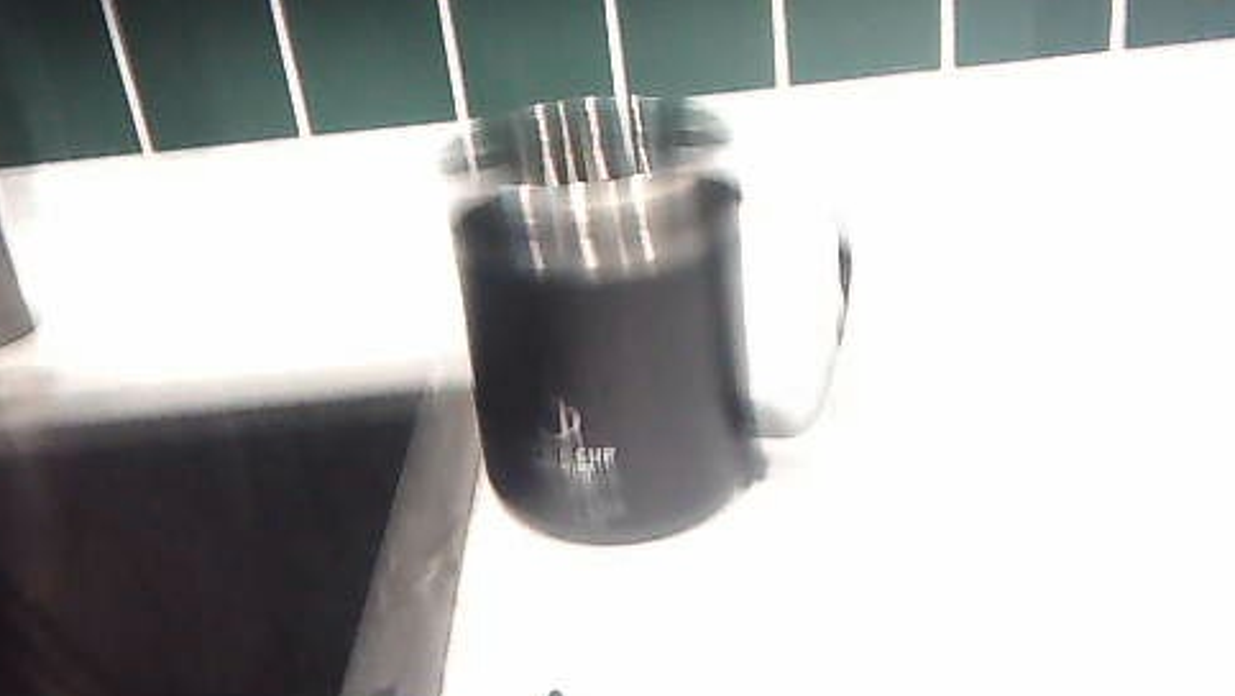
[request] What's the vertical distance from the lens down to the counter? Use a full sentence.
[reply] The camera is 7.9 inches above the counter.
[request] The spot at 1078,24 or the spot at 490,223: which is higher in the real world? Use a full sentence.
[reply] The one that's higher is the spot at 490,223.
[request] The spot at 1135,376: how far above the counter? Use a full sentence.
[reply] The spot at 1135,376 is 0.0 inches above the counter.
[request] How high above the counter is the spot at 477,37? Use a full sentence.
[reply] The spot at 477,37 is 3.8 inches above the counter.
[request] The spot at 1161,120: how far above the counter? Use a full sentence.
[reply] Measured up from the counter, the spot at 1161,120 is at 1.1 inches.
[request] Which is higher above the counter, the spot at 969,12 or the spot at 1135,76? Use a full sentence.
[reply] The one that's higher is the spot at 969,12.
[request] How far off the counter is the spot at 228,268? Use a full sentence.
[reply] Measured up from the counter, the spot at 228,268 is at 0.0 inches.
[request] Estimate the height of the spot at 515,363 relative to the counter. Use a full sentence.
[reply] The spot at 515,363 is 2.3 inches above the counter.
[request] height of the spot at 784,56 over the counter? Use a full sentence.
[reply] The spot at 784,56 is 2.9 inches above the counter.
